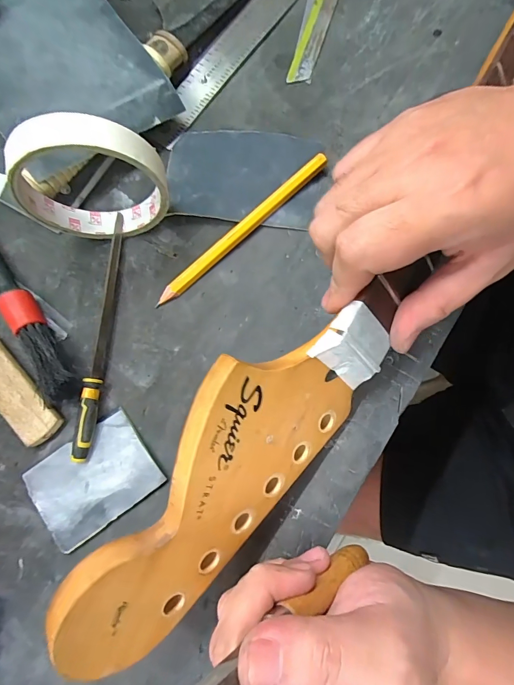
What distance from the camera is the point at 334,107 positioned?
27.6 centimetres

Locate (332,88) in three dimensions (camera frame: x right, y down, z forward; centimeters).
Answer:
(5.9, -19.5, 28.0)

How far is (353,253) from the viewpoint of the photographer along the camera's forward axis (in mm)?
161

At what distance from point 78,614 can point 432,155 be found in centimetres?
24.2

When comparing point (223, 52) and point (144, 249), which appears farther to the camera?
point (223, 52)

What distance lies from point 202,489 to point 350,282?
0.400 ft

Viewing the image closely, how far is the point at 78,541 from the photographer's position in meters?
0.219

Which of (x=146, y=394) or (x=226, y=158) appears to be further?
(x=226, y=158)

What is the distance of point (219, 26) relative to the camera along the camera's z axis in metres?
0.293

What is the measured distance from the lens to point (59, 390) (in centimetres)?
22.2

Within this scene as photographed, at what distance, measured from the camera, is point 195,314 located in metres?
0.250

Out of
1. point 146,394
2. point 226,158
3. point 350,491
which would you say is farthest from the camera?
point 226,158

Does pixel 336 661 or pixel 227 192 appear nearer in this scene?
pixel 336 661

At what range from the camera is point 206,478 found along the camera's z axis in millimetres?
169

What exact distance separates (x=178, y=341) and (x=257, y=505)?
0.117 m

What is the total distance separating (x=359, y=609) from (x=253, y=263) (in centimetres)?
20.8

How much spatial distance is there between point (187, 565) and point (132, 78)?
1.021 ft

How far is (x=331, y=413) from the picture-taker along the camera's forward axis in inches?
8.36

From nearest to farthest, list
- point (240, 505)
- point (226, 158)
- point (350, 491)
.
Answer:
point (240, 505) < point (350, 491) < point (226, 158)

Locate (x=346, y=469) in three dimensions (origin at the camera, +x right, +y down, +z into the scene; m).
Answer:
(0.057, 0.080, 0.221)

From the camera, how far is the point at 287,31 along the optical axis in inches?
11.57

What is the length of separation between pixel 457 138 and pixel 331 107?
151 mm

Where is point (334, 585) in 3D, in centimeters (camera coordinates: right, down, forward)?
(4.1, 12.8, 18.3)
